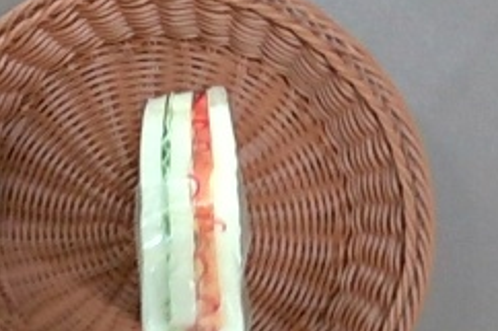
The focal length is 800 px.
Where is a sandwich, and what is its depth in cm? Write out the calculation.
Pixel: (192, 229)
Endpoints: (139, 231), (244, 229)
Span in pixels = √((244 - 139)² + (231 - 229)²) = 105 px
Actual span ≈ 5.2 cm
Depth = focal length · actual span / span in pixels = 800 · 5.2 / 105 = 39.6 cm
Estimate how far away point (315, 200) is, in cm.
46.6
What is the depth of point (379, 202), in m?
0.441
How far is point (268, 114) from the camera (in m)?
0.456
